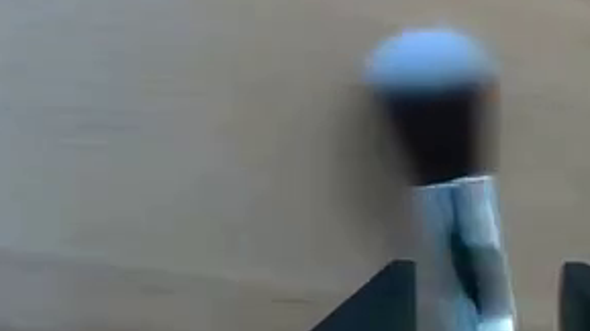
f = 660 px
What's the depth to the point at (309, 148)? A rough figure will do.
0.12 metres

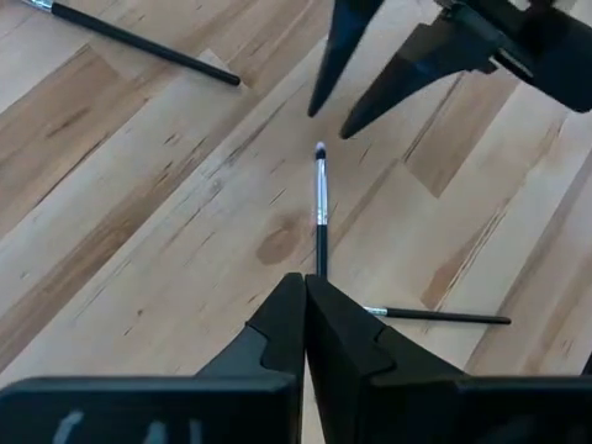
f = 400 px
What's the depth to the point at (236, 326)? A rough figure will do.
0.22 metres

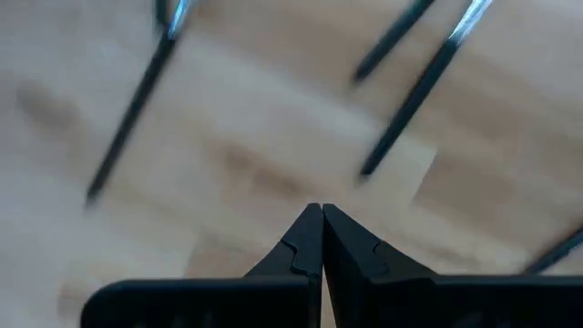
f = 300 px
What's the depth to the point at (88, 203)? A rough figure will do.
0.16 metres

